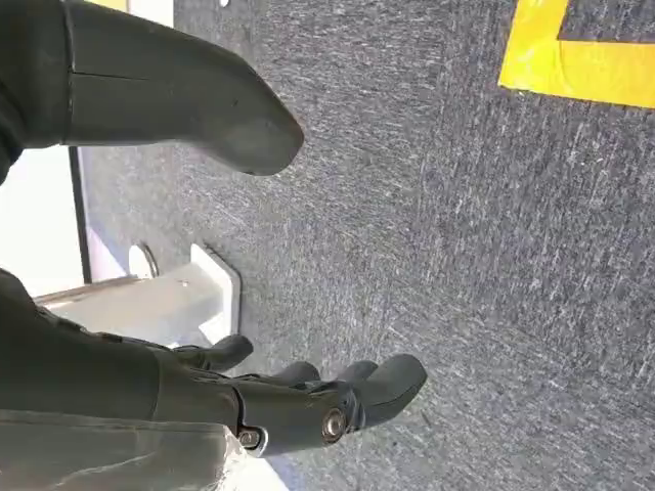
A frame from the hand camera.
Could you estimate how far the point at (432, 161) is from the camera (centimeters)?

69 centimeters

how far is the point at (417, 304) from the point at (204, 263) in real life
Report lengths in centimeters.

73 centimeters

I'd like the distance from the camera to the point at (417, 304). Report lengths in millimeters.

768 millimeters

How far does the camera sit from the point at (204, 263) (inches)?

51 inches

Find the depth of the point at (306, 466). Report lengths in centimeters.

114 centimeters

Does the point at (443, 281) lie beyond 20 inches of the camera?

yes

